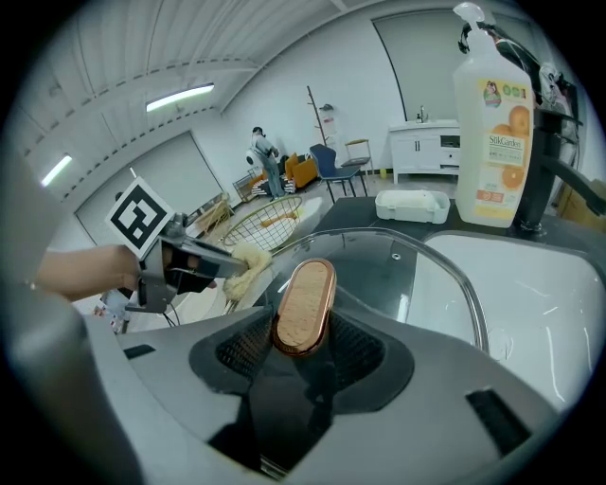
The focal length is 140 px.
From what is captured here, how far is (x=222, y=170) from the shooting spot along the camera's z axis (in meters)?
3.604

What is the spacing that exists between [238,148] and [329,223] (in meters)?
4.788

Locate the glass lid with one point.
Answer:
(398, 275)

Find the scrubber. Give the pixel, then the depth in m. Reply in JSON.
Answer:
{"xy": [257, 262], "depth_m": 0.216}

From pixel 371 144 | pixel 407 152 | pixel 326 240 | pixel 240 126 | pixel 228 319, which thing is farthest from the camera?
pixel 240 126

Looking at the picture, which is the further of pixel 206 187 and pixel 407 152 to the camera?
pixel 206 187

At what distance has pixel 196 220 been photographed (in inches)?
125.96

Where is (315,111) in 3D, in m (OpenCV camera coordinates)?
(0.219, -2.013, 1.783)

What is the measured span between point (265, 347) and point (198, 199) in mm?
4460

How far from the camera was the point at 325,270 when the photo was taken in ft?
0.350

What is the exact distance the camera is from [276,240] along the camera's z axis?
0.927 metres

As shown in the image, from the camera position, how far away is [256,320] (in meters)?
0.075

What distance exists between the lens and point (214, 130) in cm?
307.8

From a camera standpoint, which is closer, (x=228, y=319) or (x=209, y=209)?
(x=228, y=319)

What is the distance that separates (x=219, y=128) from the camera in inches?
123.48

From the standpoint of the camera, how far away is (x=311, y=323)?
0.082m

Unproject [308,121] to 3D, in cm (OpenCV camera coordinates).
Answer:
(12.3, -227.4, 228.6)

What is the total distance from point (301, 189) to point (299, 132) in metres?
1.220

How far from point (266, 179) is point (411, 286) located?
12.360 ft
